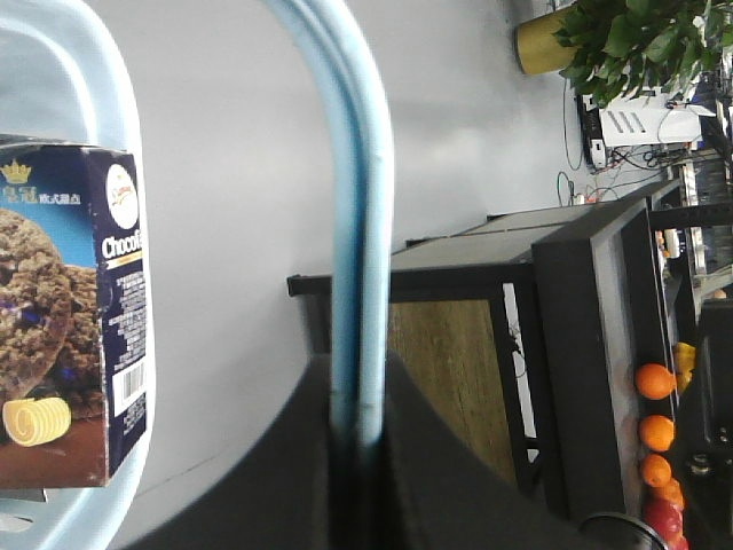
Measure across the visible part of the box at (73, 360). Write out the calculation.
Real span ≈ 12.3 cm
Endpoints: (73, 144), (73, 486)
Span in the image = 486 - 144 = 342 px
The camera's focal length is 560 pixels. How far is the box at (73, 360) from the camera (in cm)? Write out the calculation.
Distance = focal length × real span / span in the image = 560 × 12.3 / 342 = 20.1 cm
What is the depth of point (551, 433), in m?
1.097
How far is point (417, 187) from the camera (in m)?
2.067
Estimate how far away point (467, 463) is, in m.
0.078
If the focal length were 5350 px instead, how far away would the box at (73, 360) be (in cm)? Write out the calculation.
Distance = focal length × real span / span in the image = 5350 × 12.3 / 342 = 192.4 cm
